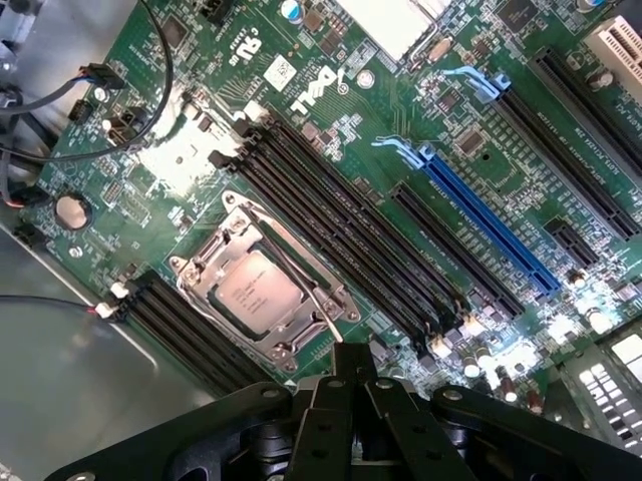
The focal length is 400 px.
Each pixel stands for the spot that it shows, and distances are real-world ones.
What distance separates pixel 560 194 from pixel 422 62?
0.09m

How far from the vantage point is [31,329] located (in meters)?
0.22

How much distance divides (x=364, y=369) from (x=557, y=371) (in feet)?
0.48

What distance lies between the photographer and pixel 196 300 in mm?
241

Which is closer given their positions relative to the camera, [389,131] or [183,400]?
[389,131]

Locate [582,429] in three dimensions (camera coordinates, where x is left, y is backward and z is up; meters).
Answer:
(-0.128, -0.190, -0.090)

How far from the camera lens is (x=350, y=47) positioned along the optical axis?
179 mm

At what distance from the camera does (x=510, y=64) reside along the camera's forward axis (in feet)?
0.56

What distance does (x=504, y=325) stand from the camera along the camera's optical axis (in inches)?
8.24

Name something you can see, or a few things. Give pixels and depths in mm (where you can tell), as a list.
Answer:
- metal-framed socket [202, 267]: 230 mm
- green motherboard [331, 130]: 193 mm
- thin wire lever [291, 269]
- cpu [254, 292]: 223 mm

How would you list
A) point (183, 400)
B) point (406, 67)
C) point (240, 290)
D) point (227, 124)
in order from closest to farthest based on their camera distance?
point (406, 67), point (227, 124), point (240, 290), point (183, 400)

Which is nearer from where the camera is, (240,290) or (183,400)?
(240,290)

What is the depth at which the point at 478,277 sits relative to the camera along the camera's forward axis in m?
0.20

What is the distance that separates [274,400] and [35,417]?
6.41 inches

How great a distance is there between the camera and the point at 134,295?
23.5cm

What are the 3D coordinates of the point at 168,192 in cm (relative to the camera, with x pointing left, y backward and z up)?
(8.6, -22.3, 3.0)

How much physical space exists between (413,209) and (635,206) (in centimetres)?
10.0

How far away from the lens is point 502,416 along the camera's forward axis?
92mm
